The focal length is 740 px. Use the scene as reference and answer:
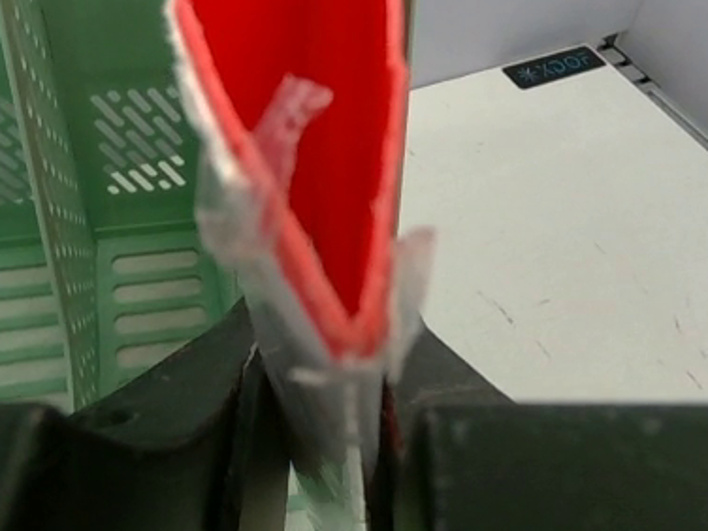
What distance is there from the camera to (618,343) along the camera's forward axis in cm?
51.7

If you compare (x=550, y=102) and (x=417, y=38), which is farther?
(x=550, y=102)

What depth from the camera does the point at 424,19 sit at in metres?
0.601

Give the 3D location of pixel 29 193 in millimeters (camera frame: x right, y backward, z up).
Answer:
(-198, -450, 45)

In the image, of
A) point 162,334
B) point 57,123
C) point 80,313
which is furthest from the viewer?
point 162,334

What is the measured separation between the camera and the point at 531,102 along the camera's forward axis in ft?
2.188

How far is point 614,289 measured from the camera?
546mm

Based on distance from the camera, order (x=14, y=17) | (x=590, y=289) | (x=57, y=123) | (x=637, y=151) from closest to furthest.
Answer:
(x=14, y=17)
(x=57, y=123)
(x=590, y=289)
(x=637, y=151)

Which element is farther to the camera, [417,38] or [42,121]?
[417,38]

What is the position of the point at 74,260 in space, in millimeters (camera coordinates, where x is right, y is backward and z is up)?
(-154, -408, 3)

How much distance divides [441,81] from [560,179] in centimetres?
14.7

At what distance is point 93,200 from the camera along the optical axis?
46.7cm

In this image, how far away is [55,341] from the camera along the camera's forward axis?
1.524ft

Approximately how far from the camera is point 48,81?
35.5 centimetres

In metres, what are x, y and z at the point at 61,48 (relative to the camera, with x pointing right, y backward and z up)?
(-0.150, -0.371, 0.111)

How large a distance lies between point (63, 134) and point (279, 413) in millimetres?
334

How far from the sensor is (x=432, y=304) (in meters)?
0.518

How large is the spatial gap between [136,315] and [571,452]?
1.555ft

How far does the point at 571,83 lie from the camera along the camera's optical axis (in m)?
0.690

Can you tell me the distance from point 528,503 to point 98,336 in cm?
47.0

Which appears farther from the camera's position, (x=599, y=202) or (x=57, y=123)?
(x=599, y=202)

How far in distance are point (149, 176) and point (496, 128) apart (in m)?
0.314

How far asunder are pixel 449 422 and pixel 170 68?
39.4 centimetres
